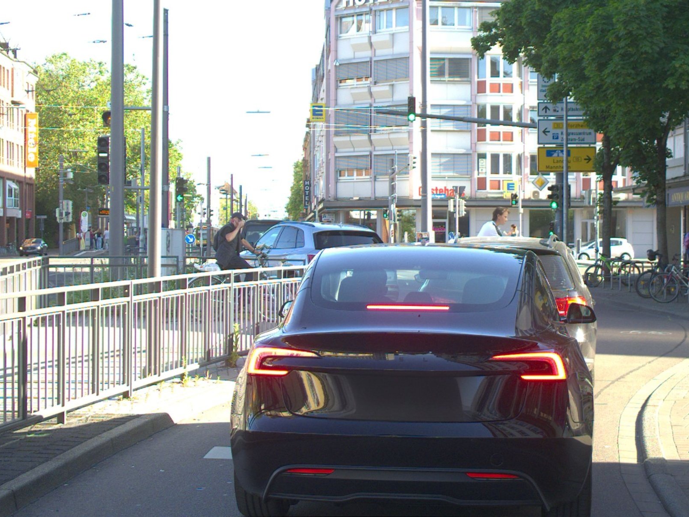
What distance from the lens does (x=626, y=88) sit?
28810mm

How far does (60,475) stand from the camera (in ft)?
27.8

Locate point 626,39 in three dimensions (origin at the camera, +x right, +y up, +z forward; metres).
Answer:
(5.36, 4.12, 27.95)

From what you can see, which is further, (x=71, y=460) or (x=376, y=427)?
(x=71, y=460)

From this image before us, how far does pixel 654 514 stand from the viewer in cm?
814

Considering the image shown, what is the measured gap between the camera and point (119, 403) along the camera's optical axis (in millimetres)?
11605

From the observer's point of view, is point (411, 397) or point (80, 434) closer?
point (411, 397)

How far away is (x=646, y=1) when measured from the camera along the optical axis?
27.1m

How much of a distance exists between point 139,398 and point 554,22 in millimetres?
27984

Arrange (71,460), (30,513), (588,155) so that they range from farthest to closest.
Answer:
(588,155)
(71,460)
(30,513)

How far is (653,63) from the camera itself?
91.5ft

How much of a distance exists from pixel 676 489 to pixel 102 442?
3.69 m

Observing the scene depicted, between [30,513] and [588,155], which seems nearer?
[30,513]

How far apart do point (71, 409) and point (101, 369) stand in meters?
0.68

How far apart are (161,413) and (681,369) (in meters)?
7.24

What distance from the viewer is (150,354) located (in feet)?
39.2

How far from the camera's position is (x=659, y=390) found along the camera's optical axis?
556 inches

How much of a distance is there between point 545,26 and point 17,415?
1146 inches

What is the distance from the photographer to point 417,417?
6837 millimetres

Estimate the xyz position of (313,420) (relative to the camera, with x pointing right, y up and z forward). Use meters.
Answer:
(-0.15, -0.75, 6.91)

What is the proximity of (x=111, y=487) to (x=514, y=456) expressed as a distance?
2888 mm

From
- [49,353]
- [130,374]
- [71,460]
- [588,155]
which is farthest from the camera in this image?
[588,155]

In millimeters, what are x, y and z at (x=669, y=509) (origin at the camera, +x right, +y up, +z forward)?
(1842, -1413, 8355)
